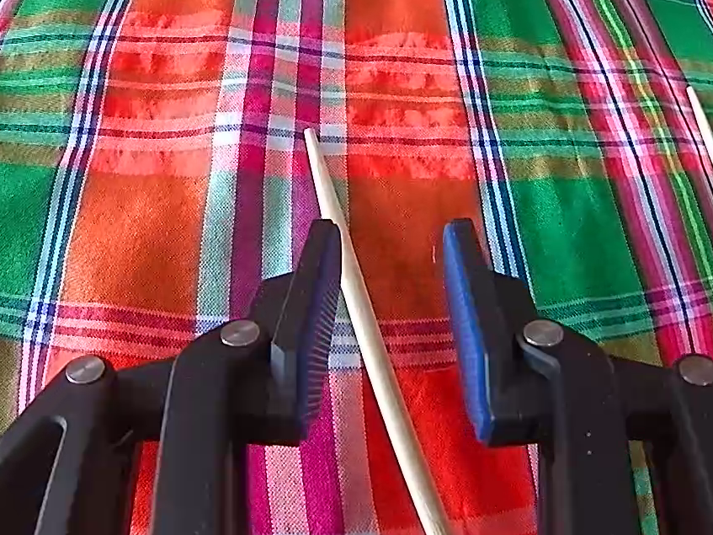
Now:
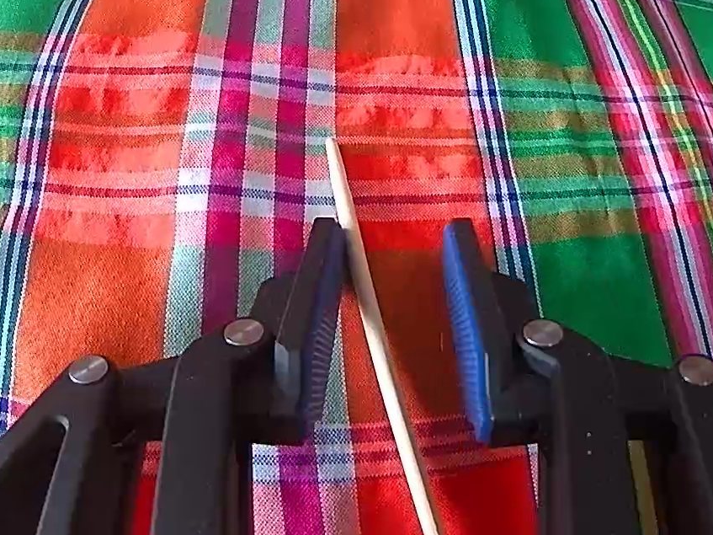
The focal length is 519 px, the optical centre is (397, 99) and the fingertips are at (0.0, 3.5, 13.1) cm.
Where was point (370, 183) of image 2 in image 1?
[374, 127]
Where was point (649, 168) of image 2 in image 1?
[615, 127]
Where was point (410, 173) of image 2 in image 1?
[407, 122]
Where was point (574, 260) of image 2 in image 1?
[547, 197]
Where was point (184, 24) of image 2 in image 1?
[219, 5]
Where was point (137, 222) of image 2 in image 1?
[180, 156]
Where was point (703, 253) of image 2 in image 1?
[667, 198]
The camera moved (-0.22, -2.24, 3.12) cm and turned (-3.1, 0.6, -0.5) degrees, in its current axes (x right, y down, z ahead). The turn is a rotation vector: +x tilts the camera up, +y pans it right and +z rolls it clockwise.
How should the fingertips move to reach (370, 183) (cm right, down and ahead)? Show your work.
In image 1: (374, 127)
Lens distortion: small
With the camera's turn undone = (374, 127) rotated by (3.1, -0.6, 0.5) degrees = (368, 99)
Shift in y = 99 − 183 = -84 px
Pixels from centre = 99 − 99 = 0 px
Depth = (focal length × move down − pixels from centre × move ahead) / shift = (519 × (-2.24) − 0 × 3.12) / (-84) = (-1162.56 − 0) / (-84) = -1162.56 / (-84) = 13.8 cm
Right of the camera = (x − centre x) × depth / focal length = (370 − 397) × 13.8 / 519 = -0.7 cm
Down from the camera = (y − centre y) × depth / focal length = (183 − 99) × 13.8 / 519 = 2.2 cm
Offset = (right, down, depth) − fingertips = (-0.7, 2.2, 13.8) − (0.0, 3.5, 13.1) = (-0.7, -1.3, 0.7) cm
Between the fingers? maybe
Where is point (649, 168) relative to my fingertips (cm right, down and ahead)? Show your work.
In image 1: (615, 127)
Lens distortion: too large to triangulate
Depth ≈ 16.1 cm
Right of the camera ≈ 8.6 cm
Down from the camera ≈ 2.3 cm
Offset = (right, down, depth) − fingertips = (8.6, 2.3, 16.1) − (0.0, 3.5, 13.1) = (8.6, -1.2, 3.0) cm
Between the fingers? no
